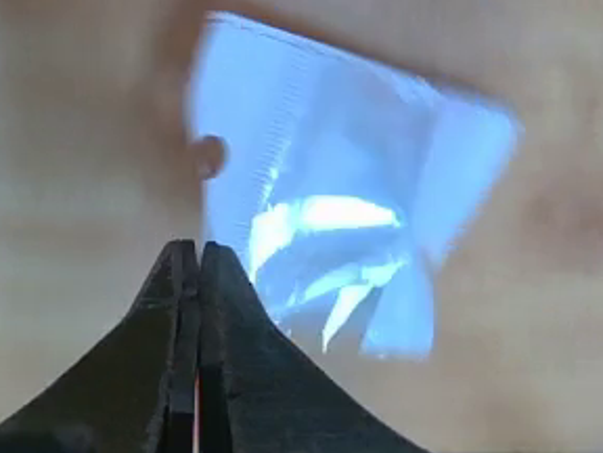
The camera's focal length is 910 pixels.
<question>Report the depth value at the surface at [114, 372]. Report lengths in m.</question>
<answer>0.091</answer>
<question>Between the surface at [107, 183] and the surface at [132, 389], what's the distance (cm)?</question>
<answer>8.2</answer>
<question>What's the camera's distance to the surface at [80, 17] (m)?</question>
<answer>0.144</answer>
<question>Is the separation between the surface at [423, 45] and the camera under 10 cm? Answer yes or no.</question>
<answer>No</answer>
